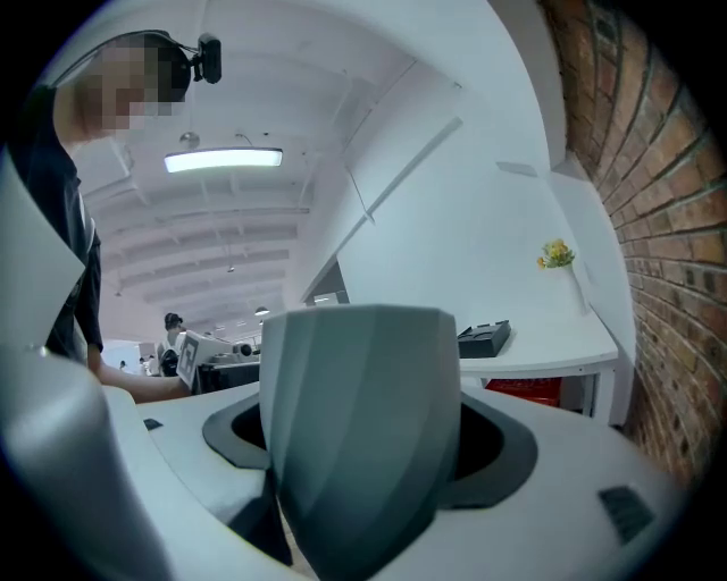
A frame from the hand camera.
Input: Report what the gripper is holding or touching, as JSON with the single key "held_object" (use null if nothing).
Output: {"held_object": "grey-green cup-like object with faceted sides"}
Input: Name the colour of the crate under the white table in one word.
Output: Red
Input: What distance is the surface at (245,198) from the camera at? Roughly is fine. Don't use digits.
Output: two hundred twenty-four centimetres
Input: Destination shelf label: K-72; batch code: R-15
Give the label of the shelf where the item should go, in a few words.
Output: Shelf K-72
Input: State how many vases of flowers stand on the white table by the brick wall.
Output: Just one vase
